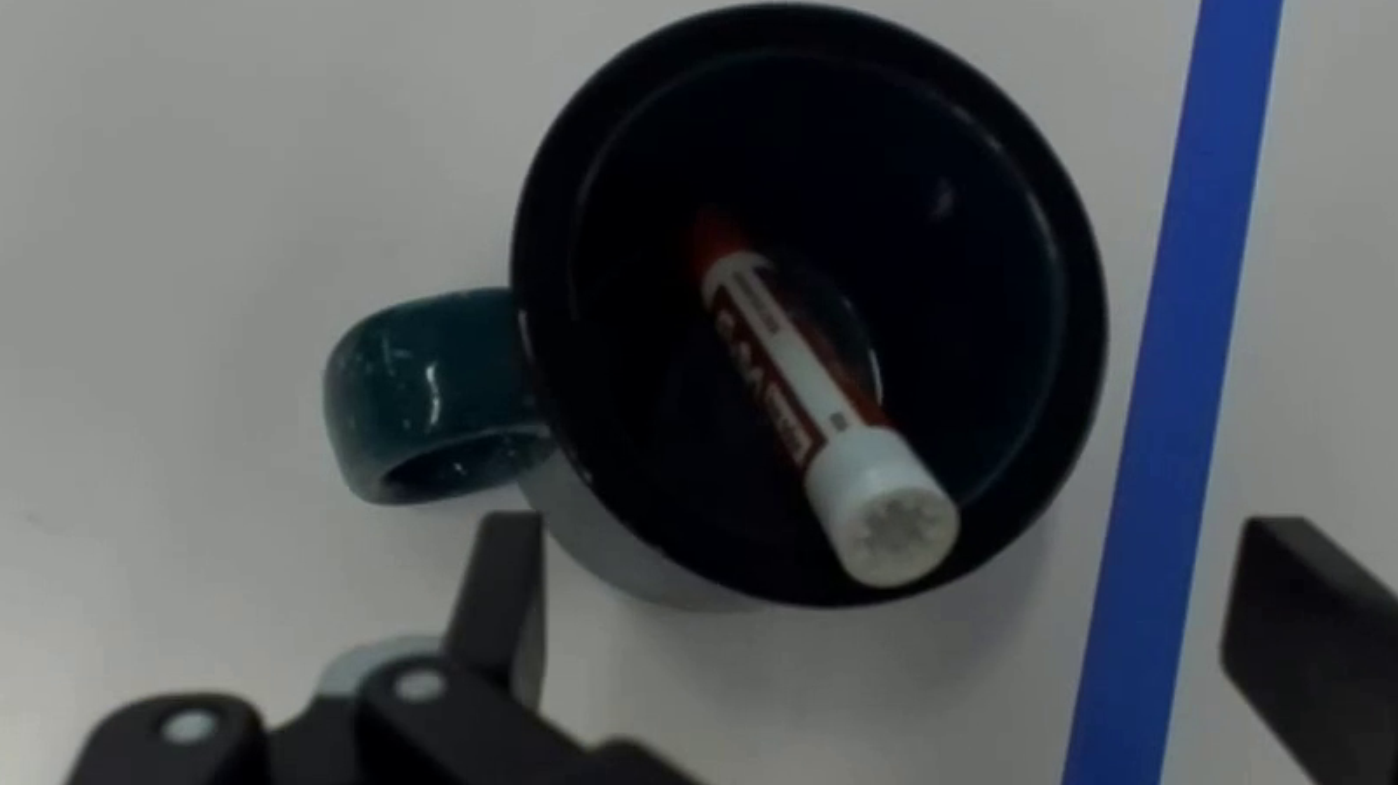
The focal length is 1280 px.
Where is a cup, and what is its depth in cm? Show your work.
Pixel: (800, 117)
Edges: (570, 552), (1006, 97)
Size in the image = √((1006 − 570)² + (552 − 97)²) = 630 px
Physical size ≈ 12.6 cm
Distance = focal length × physical size / size in the image = 1280 × 12.6 / 630 = 25.6 cm
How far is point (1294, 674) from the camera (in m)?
0.144
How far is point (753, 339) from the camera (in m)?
0.233
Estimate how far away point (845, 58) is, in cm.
22.3
